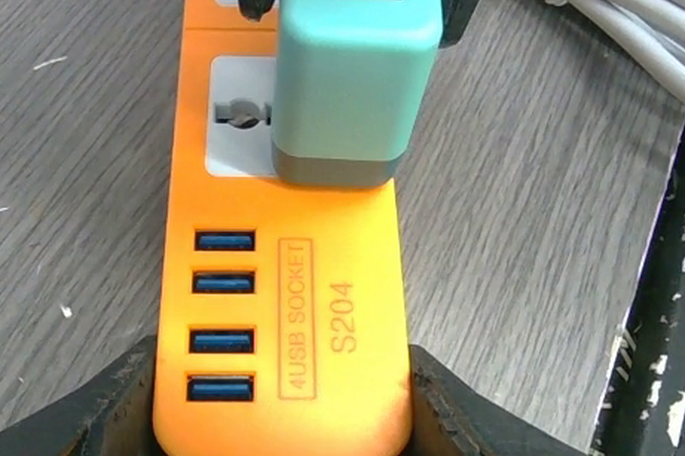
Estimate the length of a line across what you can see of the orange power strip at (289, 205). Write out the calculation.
Physical span ≈ 4.7 cm
Endpoints: (168, 205), (395, 205)
Span in the image = 395 - 168 = 227 px
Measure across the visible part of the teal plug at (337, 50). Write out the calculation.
Physical span ≈ 2.5 cm
Endpoints: (278, 46), (435, 58)
Span in the image = √((435 - 278)² + (58 - 46)²) = 157 px
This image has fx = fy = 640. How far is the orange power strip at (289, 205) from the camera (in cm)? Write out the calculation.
Distance = focal length · physical span / span in the image = 640 · 4.7 / 227 = 13.3 cm
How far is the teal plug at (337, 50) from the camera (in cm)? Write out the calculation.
Distance = focal length · physical span / span in the image = 640 · 2.5 / 157 = 10.2 cm
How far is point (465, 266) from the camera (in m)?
0.172
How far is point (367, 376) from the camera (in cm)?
12.0
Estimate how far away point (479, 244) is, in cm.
17.5
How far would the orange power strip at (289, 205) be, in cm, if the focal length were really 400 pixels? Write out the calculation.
Distance = focal length · physical span / span in the image = 400 · 4.7 / 227 = 8.3 cm
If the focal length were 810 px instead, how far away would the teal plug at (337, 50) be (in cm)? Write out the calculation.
Distance = focal length · physical span / span in the image = 810 · 2.5 / 157 = 12.9 cm
